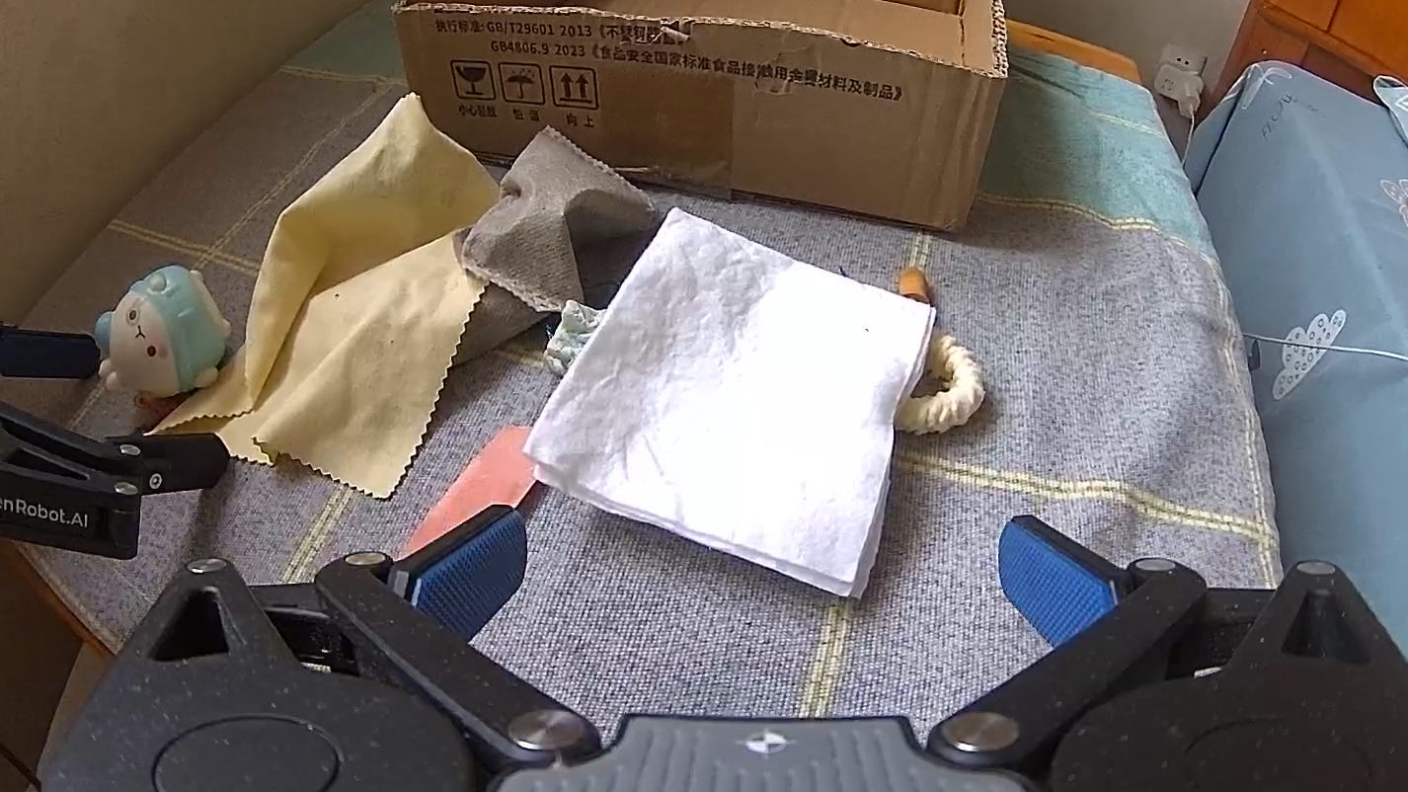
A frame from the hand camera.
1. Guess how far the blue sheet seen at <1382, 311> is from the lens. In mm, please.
511mm
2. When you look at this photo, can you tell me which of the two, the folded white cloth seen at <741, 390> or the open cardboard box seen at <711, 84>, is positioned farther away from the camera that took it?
The open cardboard box
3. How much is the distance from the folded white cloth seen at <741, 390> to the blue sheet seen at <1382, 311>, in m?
0.659m
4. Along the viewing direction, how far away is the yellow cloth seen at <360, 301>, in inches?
8.9in
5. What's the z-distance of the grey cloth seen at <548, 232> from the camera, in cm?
23.2cm
